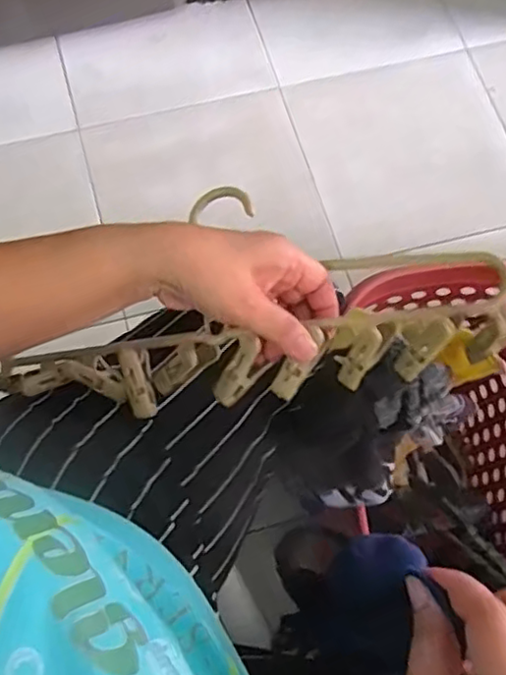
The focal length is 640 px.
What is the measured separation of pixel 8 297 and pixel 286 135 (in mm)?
943

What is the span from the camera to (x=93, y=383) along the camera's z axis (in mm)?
473

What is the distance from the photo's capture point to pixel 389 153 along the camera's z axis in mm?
1248

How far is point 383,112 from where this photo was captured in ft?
4.16

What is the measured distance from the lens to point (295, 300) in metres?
0.45

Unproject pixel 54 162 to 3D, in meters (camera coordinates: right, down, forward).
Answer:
(-0.369, -0.324, 1.182)

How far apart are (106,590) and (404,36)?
1.31 meters

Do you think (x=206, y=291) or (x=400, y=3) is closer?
(x=206, y=291)

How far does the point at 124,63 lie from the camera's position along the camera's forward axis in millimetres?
1240

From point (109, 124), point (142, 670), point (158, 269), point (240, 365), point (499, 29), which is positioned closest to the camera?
point (142, 670)

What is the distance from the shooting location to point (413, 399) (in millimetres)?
457

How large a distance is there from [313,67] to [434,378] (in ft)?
3.29

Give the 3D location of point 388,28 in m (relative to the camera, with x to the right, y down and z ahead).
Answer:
(0.265, -0.606, 1.306)

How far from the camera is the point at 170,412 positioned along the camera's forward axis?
48.7cm

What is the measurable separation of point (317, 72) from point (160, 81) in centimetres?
30.5

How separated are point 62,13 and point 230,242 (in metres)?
1.04

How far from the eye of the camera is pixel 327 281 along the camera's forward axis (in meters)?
0.43

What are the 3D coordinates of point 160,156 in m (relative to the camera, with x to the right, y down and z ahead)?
(-0.175, -0.339, 1.209)

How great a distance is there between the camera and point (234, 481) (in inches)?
19.98

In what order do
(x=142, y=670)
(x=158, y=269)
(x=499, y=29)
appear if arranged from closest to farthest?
(x=142, y=670)
(x=158, y=269)
(x=499, y=29)

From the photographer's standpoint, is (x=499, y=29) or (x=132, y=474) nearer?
(x=132, y=474)

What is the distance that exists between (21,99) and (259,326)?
995 millimetres
